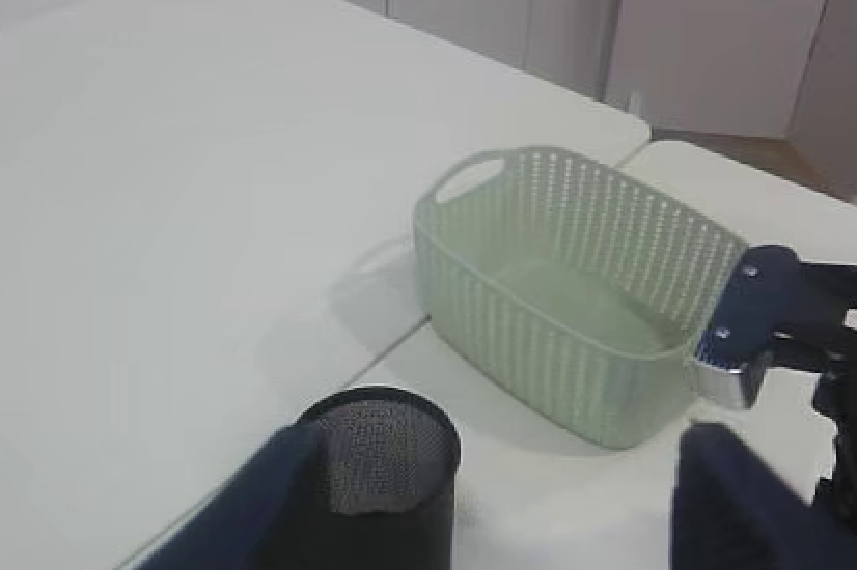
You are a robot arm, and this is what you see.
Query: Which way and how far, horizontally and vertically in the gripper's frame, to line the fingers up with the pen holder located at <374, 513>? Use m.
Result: Left 0.053 m, down 0.208 m.
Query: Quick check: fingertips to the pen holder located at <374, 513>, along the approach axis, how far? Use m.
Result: About 0.277 m.
